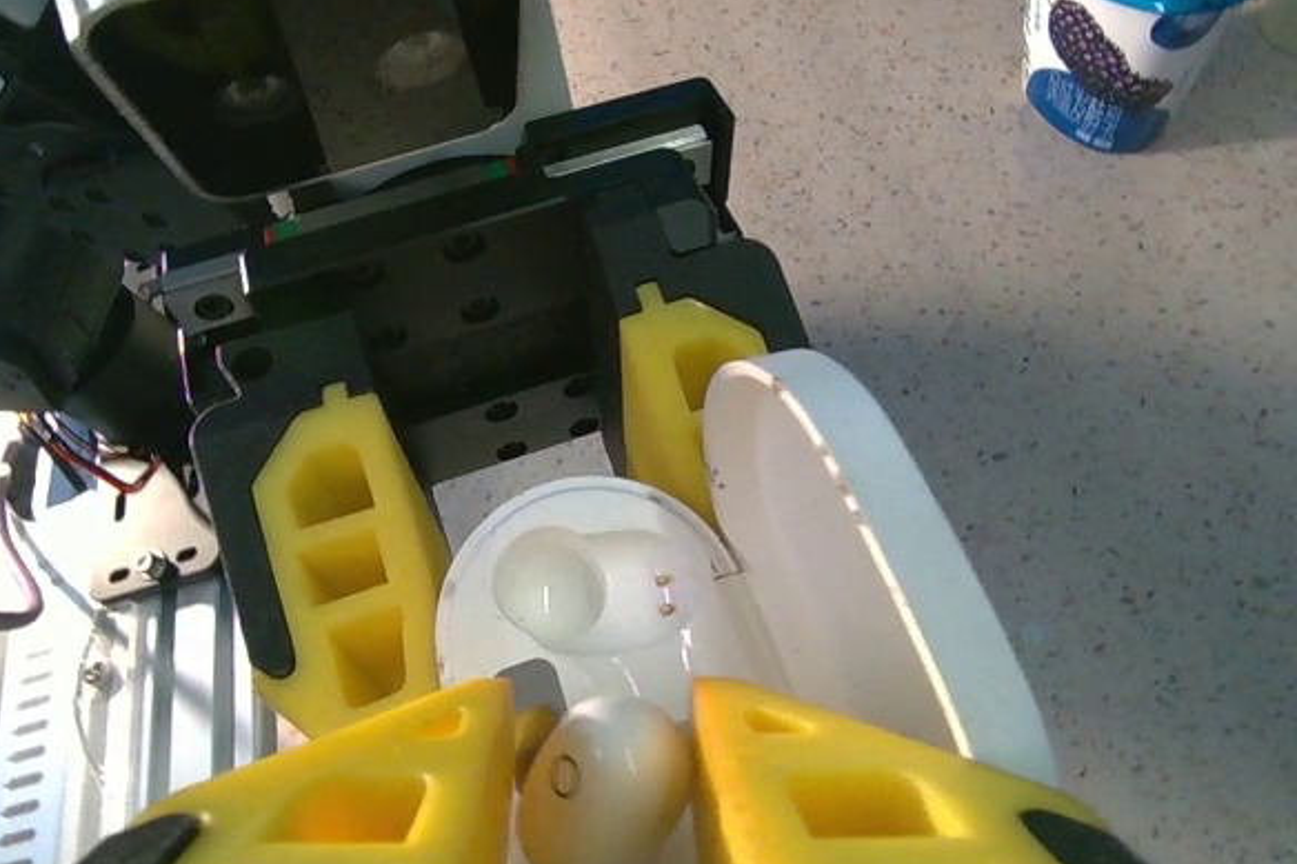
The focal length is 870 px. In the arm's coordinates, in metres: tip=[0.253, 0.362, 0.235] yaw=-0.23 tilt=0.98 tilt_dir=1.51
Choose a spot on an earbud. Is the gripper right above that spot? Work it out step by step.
Earbud: pixel (598, 778)
Where the gripper would land: (602, 722)
Offset right in the picture ≈ 0.001 m
Offset up in the picture ≈ -0.006 m
Picture right, in the arm's axes = (cos(yaw), sin(yaw)) = (cos(-0.23), sin(-0.23)) = (0.974, -0.228)
Picture up, in the arm's axes = (-sin(yaw), cos(yaw)) = (0.228, 0.974)
Move = offset right × picture right + offset up × picture up = 0.001 × (0.974, -0.228) + (-0.006) × (0.228, 0.974) = (0.000, -0.006) m
Target = tip + move = (0.253, 0.362) + (0.000, -0.006) = (0.253, 0.356) m
Distance to move = √(0.000² + (-0.006)²) = 0.006 m
Lined up (within 0.02 m)? 0.006 < 0.02, so yes
